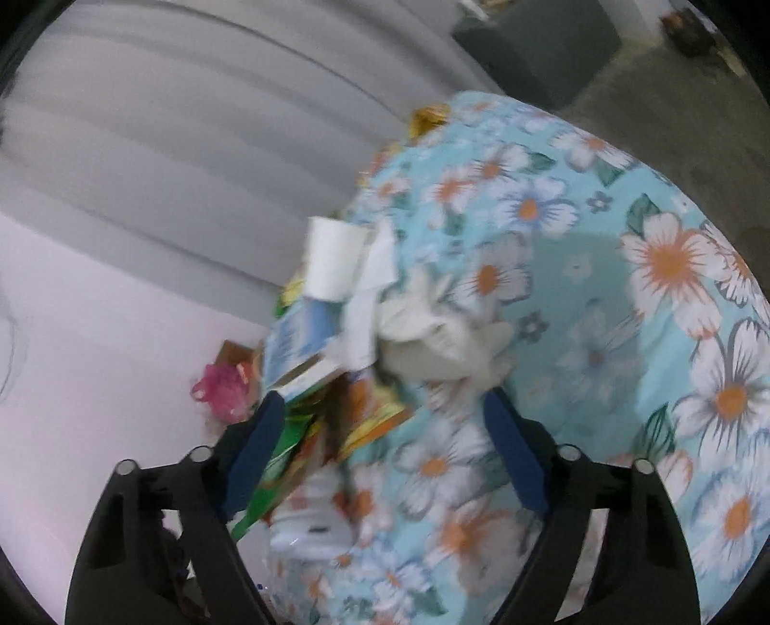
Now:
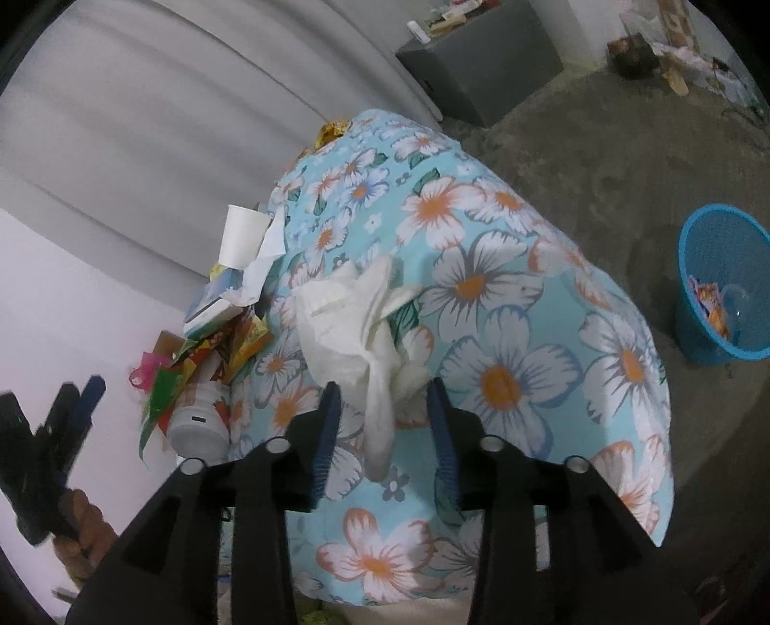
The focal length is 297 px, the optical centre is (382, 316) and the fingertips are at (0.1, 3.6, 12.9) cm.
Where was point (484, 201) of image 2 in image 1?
[727, 266]
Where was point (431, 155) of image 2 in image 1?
[624, 169]
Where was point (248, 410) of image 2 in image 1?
[385, 510]
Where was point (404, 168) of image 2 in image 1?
[593, 184]
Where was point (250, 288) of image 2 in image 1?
[359, 337]
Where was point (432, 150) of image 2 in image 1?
[620, 161]
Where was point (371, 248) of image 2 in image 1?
[591, 315]
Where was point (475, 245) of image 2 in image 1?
[733, 339]
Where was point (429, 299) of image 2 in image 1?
[687, 413]
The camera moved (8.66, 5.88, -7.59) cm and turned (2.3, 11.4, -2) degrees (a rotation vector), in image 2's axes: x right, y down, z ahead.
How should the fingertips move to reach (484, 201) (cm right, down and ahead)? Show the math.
Match in image 1: (727, 266)
Lens distortion: too large to triangulate
Depth ≈ 17.1 cm
Right of the camera ≈ 6.5 cm
Down from the camera ≈ -7.4 cm
Offset = (right, down, depth) − fingertips = (6.5, -7.4, 17.1) − (0.1, 3.6, 12.9) = (6.4, -11.0, 4.2) cm
Would the fingertips close on that exact spot? no
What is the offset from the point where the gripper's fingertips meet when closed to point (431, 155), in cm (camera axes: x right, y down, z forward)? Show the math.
Match in image 1: (624, 169)
Lens distortion: too large to triangulate
Depth ≈ 23.0 cm
Right of the camera ≈ 4.3 cm
Down from the camera ≈ -14.2 cm
Offset = (right, down, depth) − fingertips = (4.3, -14.2, 23.0) − (0.1, 3.6, 12.9) = (4.2, -17.8, 10.1) cm
Would the fingertips close on that exact spot? no
